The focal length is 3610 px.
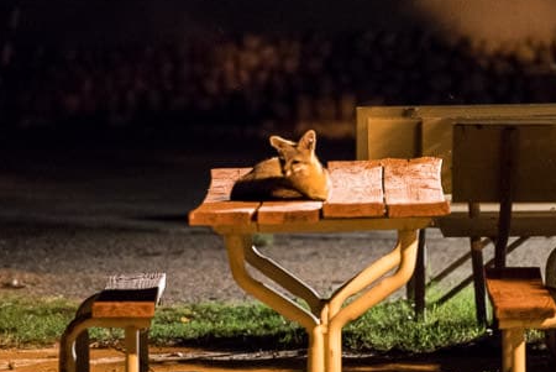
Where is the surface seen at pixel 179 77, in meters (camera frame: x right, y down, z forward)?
(-1.04, -1.16, 38.40)

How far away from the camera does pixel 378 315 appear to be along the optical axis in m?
14.6

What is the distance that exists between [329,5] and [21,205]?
1640cm

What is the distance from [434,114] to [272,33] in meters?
25.7

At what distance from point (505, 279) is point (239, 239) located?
3.82 ft

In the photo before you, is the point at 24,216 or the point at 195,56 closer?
the point at 24,216

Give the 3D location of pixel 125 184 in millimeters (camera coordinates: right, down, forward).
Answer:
(-1135, -9, 26868)

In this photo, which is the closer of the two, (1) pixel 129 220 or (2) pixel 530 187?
(2) pixel 530 187

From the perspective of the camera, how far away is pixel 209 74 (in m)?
38.4

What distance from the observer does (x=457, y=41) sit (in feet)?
129

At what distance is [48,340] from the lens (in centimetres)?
1377

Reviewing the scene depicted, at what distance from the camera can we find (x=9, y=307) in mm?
15225

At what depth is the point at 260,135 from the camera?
37.0 meters

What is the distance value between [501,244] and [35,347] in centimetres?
234

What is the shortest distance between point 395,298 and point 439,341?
214 cm

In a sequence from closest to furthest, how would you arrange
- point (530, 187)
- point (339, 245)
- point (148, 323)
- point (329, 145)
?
point (148, 323)
point (530, 187)
point (339, 245)
point (329, 145)

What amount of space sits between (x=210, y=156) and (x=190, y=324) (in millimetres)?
18318

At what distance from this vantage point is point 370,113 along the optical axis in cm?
1329

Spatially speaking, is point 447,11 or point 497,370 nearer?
point 497,370

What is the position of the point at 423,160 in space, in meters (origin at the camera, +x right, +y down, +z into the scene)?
(0.45, -0.08, 11.09)

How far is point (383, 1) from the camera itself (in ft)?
131

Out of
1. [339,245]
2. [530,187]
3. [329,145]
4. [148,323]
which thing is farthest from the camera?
[329,145]

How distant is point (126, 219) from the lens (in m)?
22.2
